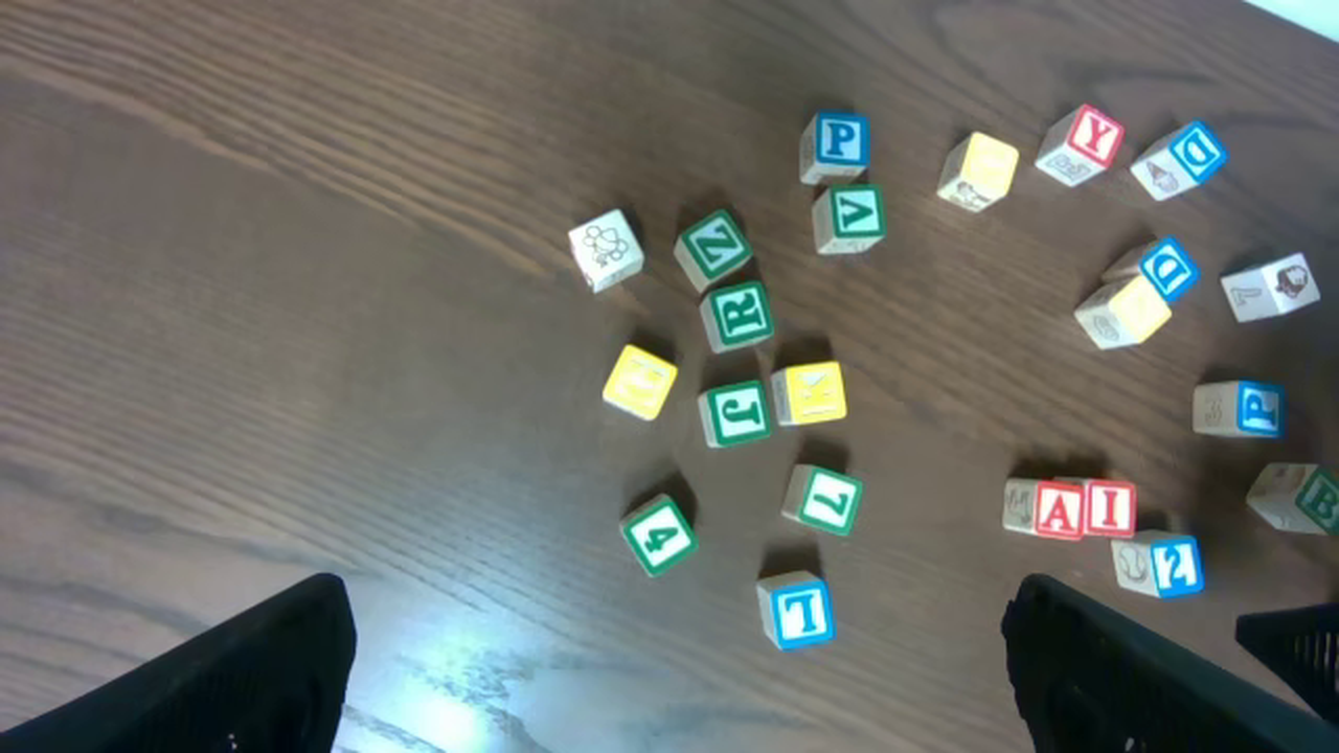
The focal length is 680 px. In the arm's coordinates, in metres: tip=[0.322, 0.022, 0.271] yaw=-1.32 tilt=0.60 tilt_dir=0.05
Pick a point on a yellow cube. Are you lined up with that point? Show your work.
Yellow cube: at (643, 375)
Where the gripper would land if it went straight down: (600, 502)
Error right in the image ≈ 0.019 m
Error up in the image ≈ 0.066 m
Image right, in the arm's axes = (cos(yaw), sin(yaw)) = (cos(-1.32), sin(-1.32)) = (0.248, -0.969)
Image up, in the arm's axes = (-sin(yaw), cos(yaw)) = (0.969, 0.248)
Move = error right × image right + error up × image up = 0.019 × (0.248, -0.969) + 0.066 × (0.969, 0.248) = (0.069, -0.002) m
New position = tip + move = (0.322, 0.022) + (0.069, -0.002) = (0.391, 0.020) m
Length of the move = √(0.069² + (-0.002)²) = 0.069 m
Lined up (within 0.02 m)? 0.069 ≥ 0.02, so no
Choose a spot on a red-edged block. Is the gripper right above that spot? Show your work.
Red-edged block: at (1061, 523)
Where the gripper would land if it went straight down: (600, 502)
Error right in the image ≈ 0.249 m
Error up in the image ≈ -0.010 m
Image right, in the arm's axes = (cos(yaw), sin(yaw)) = (cos(-1.32), sin(-1.32)) = (0.248, -0.969)
Image up, in the arm's axes = (-sin(yaw), cos(yaw)) = (0.969, 0.248)
Move = error right × image right + error up × image up = 0.249 × (0.248, -0.969) + (-0.010) × (0.969, 0.248) = (0.052, -0.244) m
New position = tip + move = (0.322, 0.022) + (0.052, -0.244) = (0.374, -0.222) m
Length of the move = √(0.052² + (-0.244)²) = 0.249 m
Lined up (within 0.02 m)? 0.249 ≥ 0.02, so no
